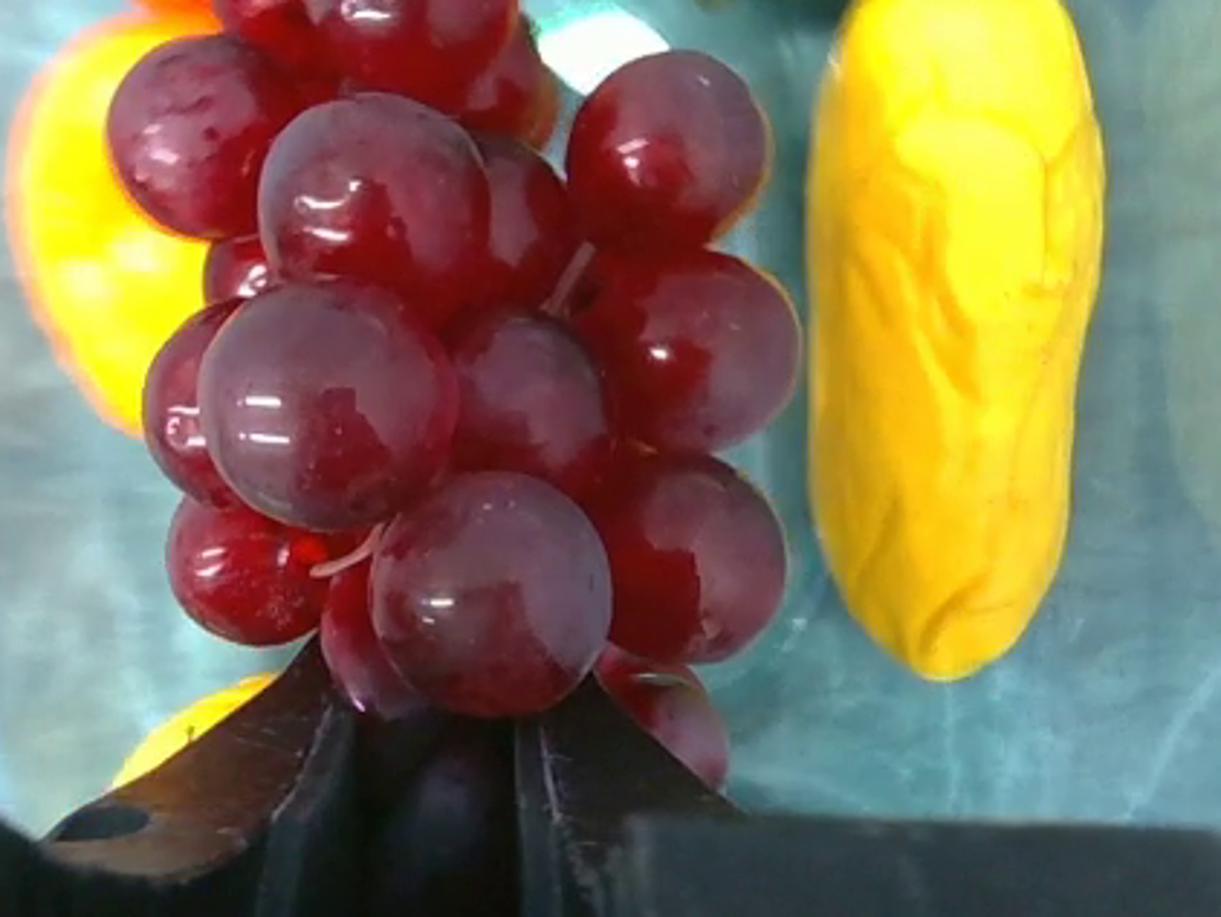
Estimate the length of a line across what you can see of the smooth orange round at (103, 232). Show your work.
True span ≈ 7.6 cm
Edges: (97, 407), (111, 20)
Apparent span = √((111 - 97)² + (407 - 20)²) = 387 px
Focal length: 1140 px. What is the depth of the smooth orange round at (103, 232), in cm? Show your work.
Depth = focal length × true span / apparent span = 1140 × 7.6 / 387 = 22.4 cm
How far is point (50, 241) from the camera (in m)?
0.223
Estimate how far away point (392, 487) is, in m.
0.102
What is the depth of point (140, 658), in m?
0.308
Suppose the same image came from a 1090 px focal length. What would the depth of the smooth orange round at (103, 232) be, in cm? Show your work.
Depth = focal length × true span / apparent span = 1090 × 7.6 / 387 = 21.4 cm
